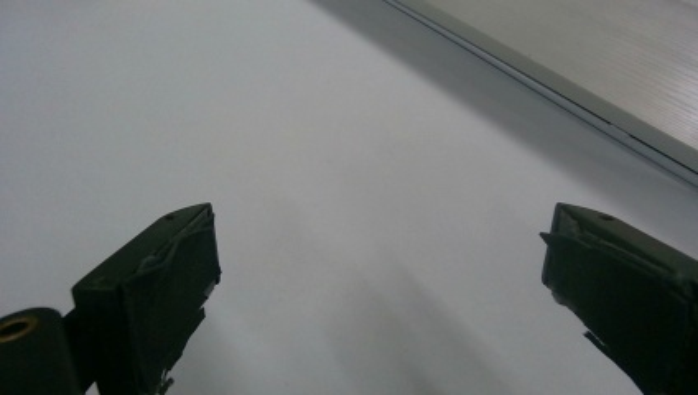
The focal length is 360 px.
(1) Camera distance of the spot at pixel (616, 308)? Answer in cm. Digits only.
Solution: 7.0
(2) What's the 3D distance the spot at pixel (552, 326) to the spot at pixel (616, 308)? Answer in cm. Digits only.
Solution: 7.5
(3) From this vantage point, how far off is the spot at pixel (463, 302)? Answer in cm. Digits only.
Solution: 14.0
